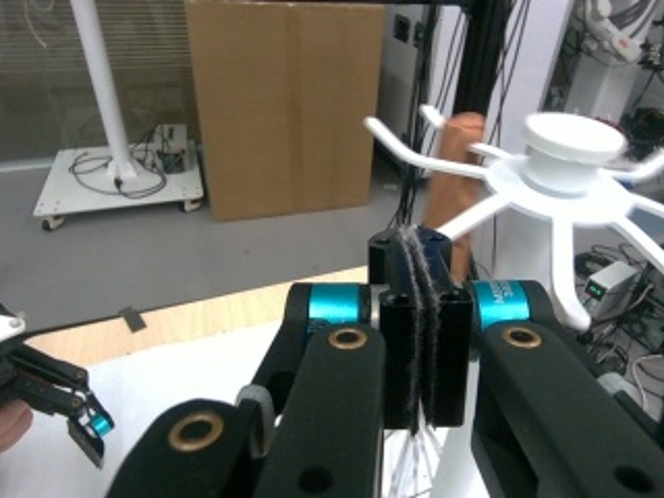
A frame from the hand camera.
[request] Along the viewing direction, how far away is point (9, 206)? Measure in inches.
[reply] Its depth is about 81.9 inches.
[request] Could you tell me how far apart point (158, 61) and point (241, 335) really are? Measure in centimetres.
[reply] I'd say 200.9 centimetres.
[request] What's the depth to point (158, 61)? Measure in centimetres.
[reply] Point (158, 61) sits about 221.3 centimetres away.
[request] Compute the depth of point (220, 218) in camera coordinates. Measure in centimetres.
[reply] Around 202.6 centimetres.
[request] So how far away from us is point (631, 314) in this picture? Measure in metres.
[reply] Roughly 1.496 metres.
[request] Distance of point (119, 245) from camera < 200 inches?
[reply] Yep
